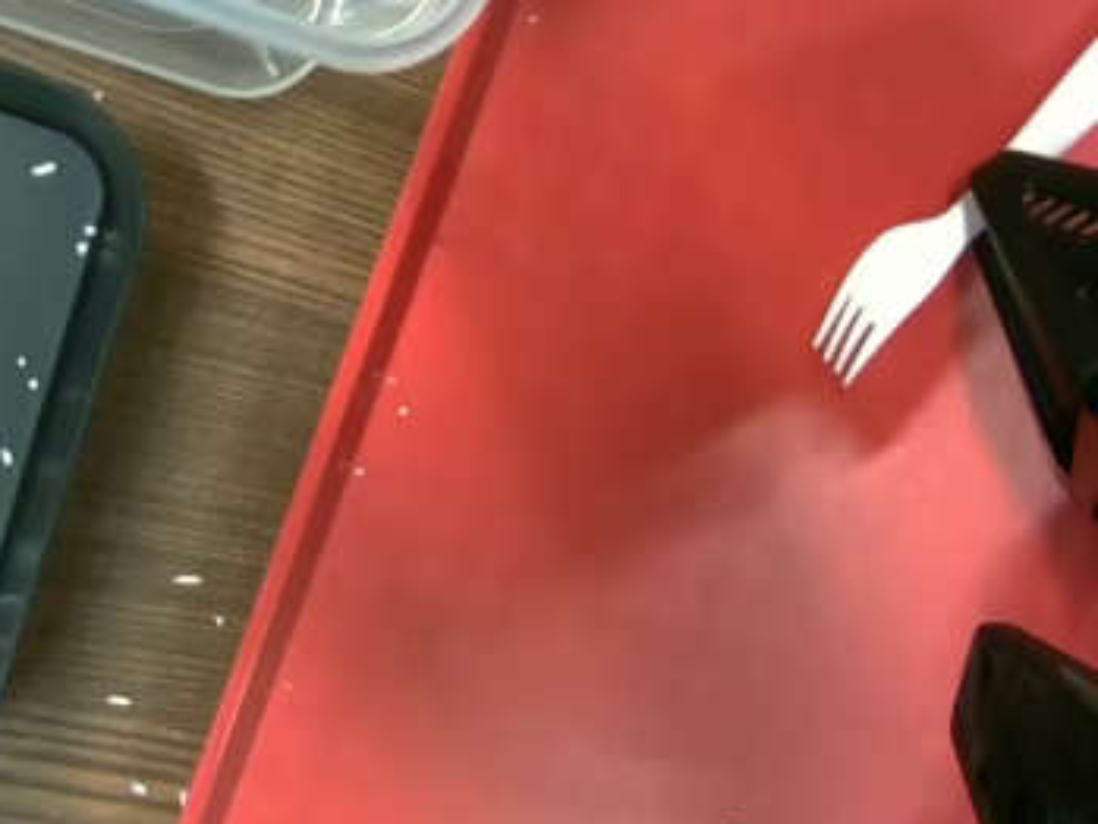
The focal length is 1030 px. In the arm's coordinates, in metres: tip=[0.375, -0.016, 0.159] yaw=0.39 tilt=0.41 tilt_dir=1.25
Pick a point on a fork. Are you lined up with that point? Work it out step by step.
Fork: pixel (913, 253)
Going straight down, the gripper lands at: (282, 353)
Gap right in the image ≈ 0.182 m
Gap up in the image ≈ 0.024 m
Image right, in the arm's axes = (cos(yaw), sin(yaw)) = (cos(0.39), sin(0.39)) = (0.925, 0.380)
Image up, in the arm's axes = (-sin(yaw), cos(yaw)) = (-0.380, 0.925)
Move = gap right × image right + gap up × image up = 0.182 × (0.925, 0.380) + 0.024 × (-0.380, 0.925) = (0.159, 0.091) m
New position = tip + move = (0.375, -0.016) + (0.159, 0.091) = (0.534, 0.075) m
Distance to move = √(0.159² + 0.091²) = 0.183 m
Lined up (within 0.02 m)? 0.183 ≥ 0.02, so no
